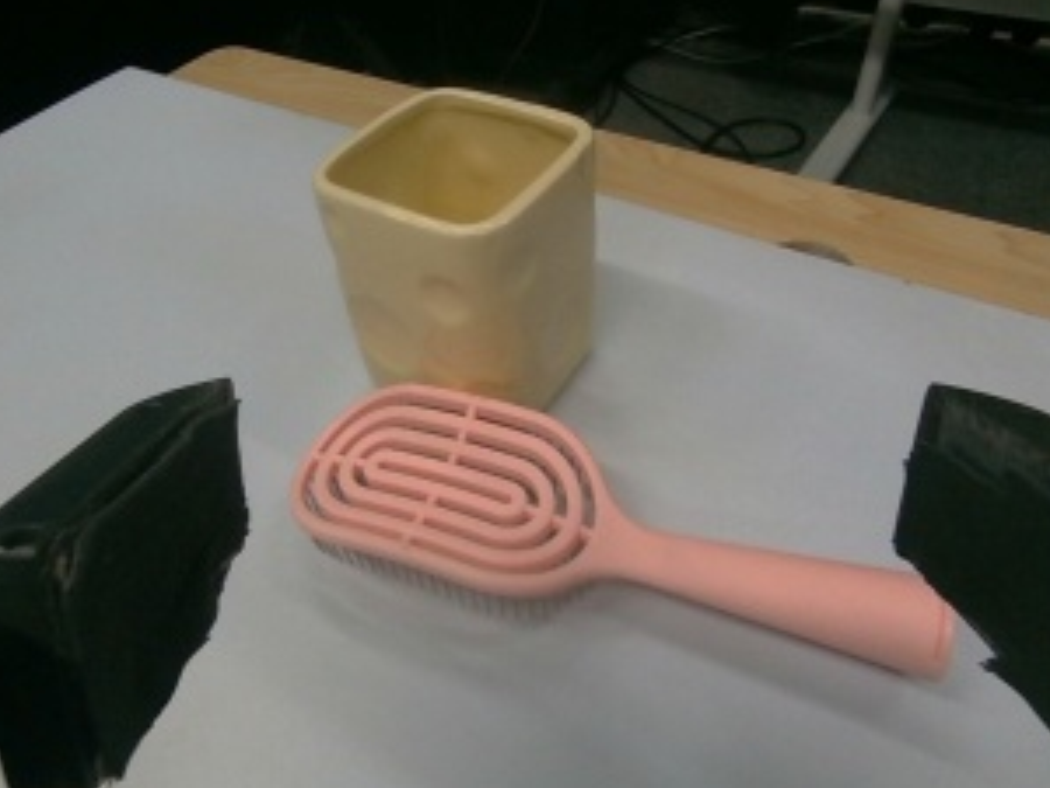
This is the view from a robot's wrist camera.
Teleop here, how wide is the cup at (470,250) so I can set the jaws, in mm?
About 99 millimeters across.
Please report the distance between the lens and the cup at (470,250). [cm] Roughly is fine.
Approximately 24 centimeters.
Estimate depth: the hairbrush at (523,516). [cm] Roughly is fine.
About 26 centimeters from the camera.
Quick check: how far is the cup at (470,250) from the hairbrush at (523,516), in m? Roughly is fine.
Estimated: 0.09 meters.
